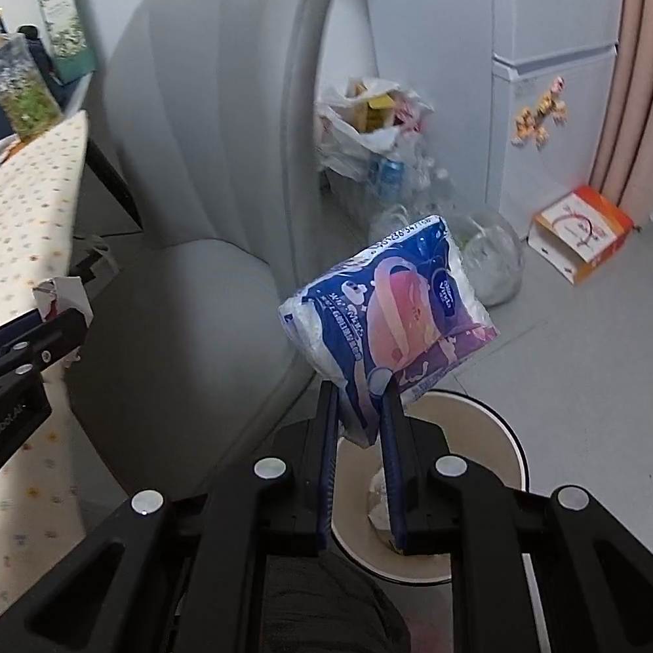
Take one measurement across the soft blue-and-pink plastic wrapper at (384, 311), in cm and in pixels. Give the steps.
True span ≈ 5.2 cm
Edge pixels: (353, 257), (429, 389)
Span in the image = sqrt((429 - 353)^2 + (389 - 257)^2) = 152 px
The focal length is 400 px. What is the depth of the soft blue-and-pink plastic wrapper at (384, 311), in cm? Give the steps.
Distance from the camera = focal length * true span / span in the image = 400 * 5.2 / 152 = 13.7 cm
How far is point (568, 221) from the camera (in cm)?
100.6
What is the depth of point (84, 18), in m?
0.640
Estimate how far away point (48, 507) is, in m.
0.163
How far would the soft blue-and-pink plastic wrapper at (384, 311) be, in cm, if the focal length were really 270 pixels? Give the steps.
Distance from the camera = focal length * true span / span in the image = 270 * 5.2 / 152 = 9.2 cm
